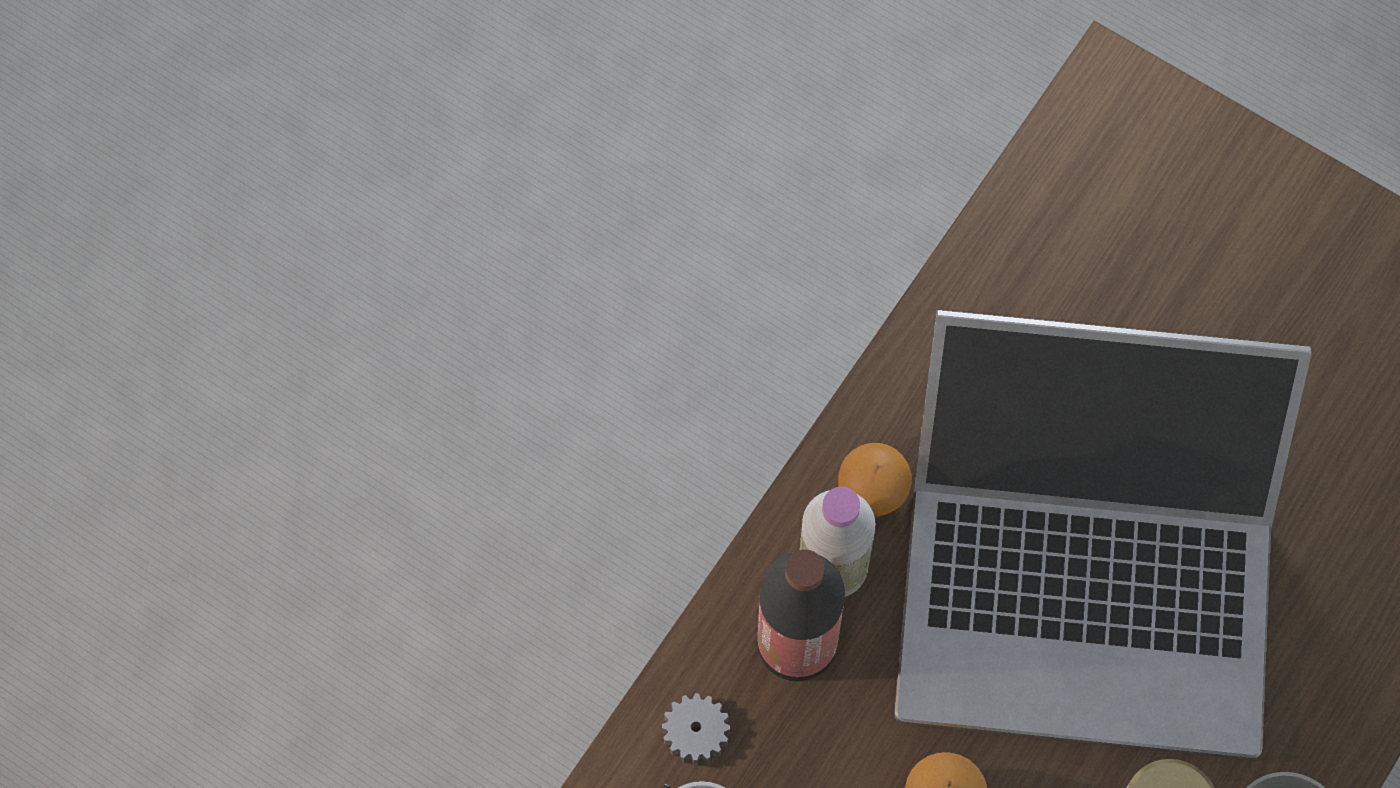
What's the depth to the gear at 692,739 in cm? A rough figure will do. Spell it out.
two hundred forty centimetres
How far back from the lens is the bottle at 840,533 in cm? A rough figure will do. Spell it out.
two hundred thirty-four centimetres
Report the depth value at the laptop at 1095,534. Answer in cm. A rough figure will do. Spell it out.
two hundred forty-seven centimetres
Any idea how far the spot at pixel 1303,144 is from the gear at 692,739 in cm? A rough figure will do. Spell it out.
seventy-eight centimetres
